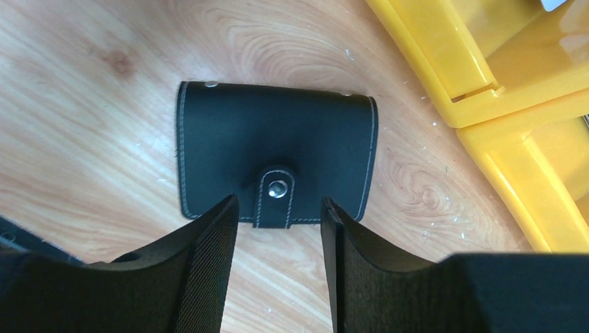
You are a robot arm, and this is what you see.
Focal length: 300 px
Prompt: Estimate how far from the lens the point at (157,182) is. In m, please. No need to be exact.
Response: The range from the camera to the point at (157,182) is 0.18 m.

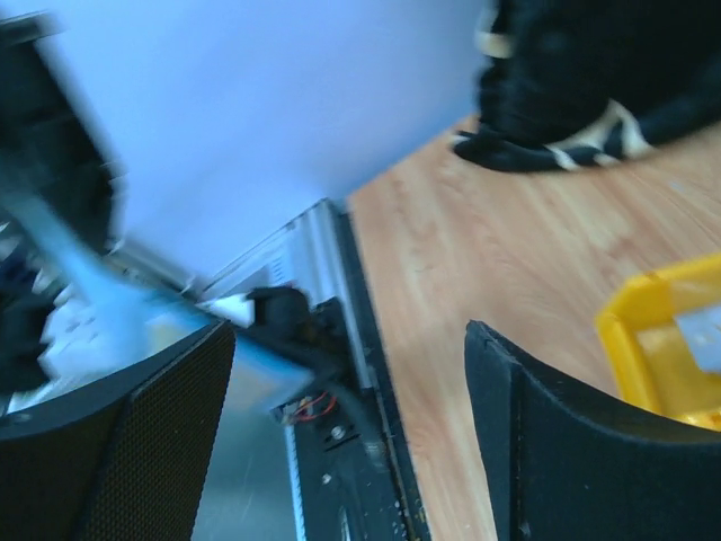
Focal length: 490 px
Prompt: Estimate how far from the lens the point at (496,498) is. In m, please. No need to be exact.
Response: The range from the camera to the point at (496,498) is 0.11 m.

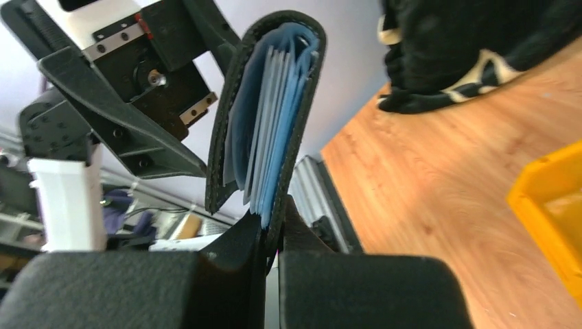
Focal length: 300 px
Prompt: Estimate how far from the lens the point at (330,163) is. In m, please. No need to be exact.
Response: The range from the camera to the point at (330,163) is 0.71 m.

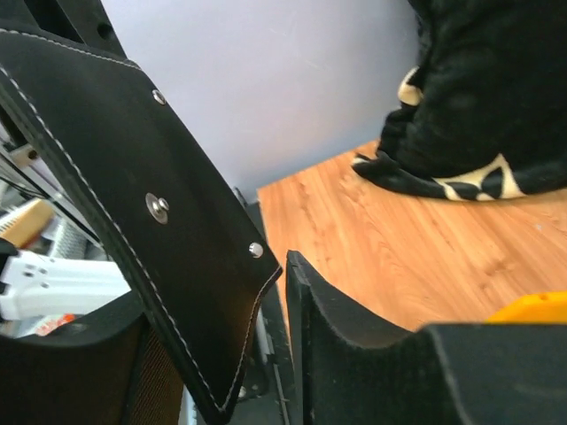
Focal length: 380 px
Prompt: Estimate how far from the lens the point at (49,302) is. In m, please. No need to be exact.
Response: The range from the camera to the point at (49,302) is 0.40 m.

